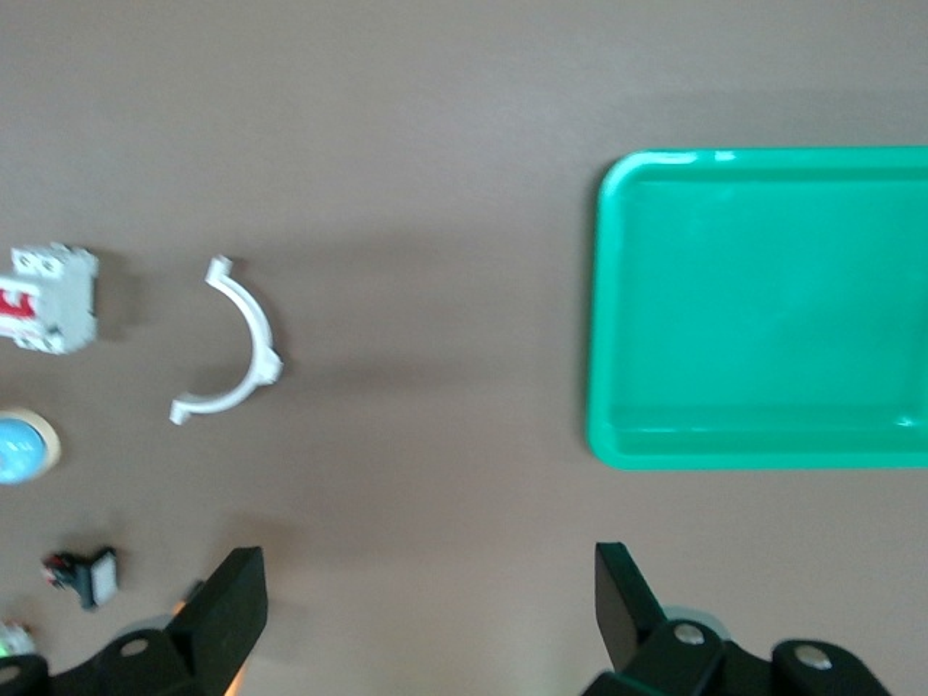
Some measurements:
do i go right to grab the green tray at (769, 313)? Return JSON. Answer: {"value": true}
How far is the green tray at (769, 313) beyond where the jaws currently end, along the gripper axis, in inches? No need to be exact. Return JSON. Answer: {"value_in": 12}
